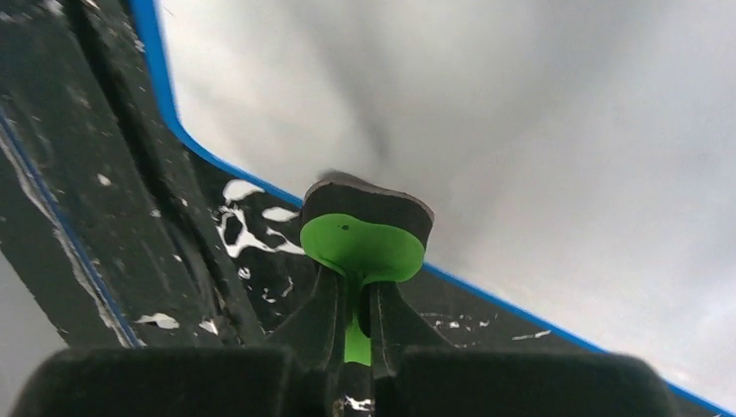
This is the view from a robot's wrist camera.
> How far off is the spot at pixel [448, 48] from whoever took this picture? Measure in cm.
14.6 centimetres.
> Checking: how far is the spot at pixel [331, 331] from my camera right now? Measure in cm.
8.6 centimetres.
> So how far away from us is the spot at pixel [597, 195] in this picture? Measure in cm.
16.1 centimetres.
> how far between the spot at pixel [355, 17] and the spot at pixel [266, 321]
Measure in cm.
15.8 centimetres.
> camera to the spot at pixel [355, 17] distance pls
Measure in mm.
146 millimetres.
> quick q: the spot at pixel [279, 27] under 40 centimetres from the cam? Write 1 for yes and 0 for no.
1
